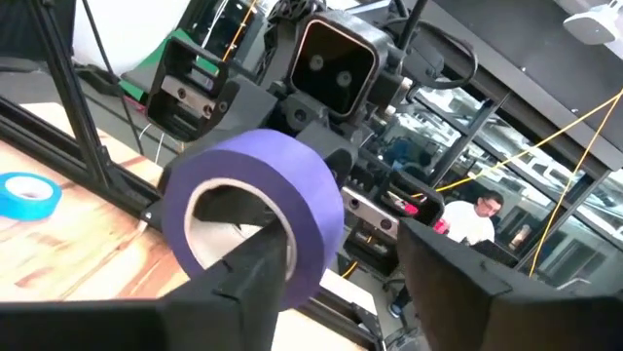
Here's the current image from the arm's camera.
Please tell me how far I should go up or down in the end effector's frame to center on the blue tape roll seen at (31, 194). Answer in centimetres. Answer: down 9.7
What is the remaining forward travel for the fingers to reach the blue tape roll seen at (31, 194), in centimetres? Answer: 24.6
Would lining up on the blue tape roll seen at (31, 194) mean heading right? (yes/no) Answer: no
